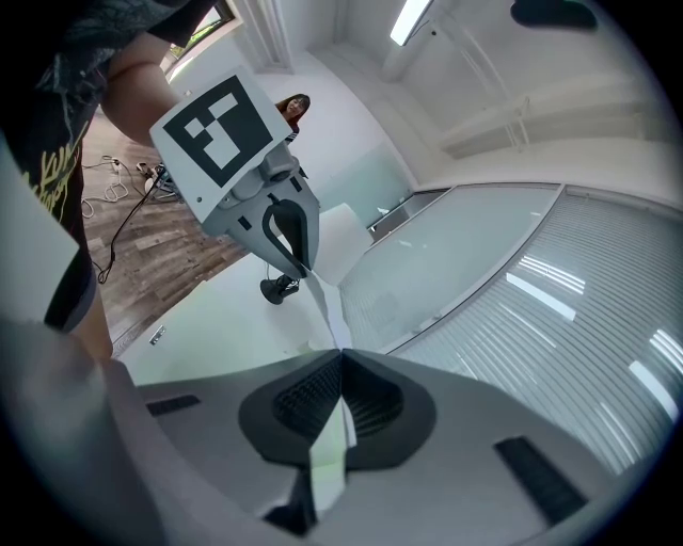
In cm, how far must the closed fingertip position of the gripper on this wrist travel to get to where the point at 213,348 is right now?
24.4

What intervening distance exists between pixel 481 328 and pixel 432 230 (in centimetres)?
70.3

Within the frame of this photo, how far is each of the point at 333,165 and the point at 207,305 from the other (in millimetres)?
1956

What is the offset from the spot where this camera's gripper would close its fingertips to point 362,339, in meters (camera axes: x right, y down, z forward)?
(0.096, 0.248, 0.549)

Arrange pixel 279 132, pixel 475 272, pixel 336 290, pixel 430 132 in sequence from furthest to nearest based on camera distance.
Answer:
pixel 430 132
pixel 336 290
pixel 475 272
pixel 279 132

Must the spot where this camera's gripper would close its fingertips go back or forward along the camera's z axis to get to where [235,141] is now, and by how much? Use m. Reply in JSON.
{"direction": "back", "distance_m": 0.034}

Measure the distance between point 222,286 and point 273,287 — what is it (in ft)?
0.515

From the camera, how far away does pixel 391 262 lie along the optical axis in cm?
95.7

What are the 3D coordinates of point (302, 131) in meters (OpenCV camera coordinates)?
(-0.470, -1.665, 1.553)

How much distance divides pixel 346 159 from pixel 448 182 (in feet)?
3.828

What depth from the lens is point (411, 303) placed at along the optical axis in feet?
2.042

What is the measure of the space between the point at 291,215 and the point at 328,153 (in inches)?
78.03

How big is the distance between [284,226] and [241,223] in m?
0.067

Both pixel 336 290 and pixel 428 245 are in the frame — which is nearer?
pixel 428 245

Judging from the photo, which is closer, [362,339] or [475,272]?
[475,272]

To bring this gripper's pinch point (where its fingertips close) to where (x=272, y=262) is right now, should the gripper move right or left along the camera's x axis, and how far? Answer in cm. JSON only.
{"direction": "left", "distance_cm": 6.3}

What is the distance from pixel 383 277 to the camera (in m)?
0.898

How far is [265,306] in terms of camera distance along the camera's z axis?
405 millimetres

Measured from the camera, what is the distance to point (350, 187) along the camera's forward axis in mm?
1793

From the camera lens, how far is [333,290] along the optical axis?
1.013m

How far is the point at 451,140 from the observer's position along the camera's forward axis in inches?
60.19

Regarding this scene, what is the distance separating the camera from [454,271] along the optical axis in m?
0.581

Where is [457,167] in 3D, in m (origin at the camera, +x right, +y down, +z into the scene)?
(1.405, -1.241, 1.509)

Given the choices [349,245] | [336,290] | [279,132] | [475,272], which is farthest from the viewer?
[336,290]

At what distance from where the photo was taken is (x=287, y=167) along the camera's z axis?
0.361 ft

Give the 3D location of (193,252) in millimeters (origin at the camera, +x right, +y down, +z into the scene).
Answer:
(-1108, -133, 949)

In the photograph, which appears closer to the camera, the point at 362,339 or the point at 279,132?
the point at 279,132
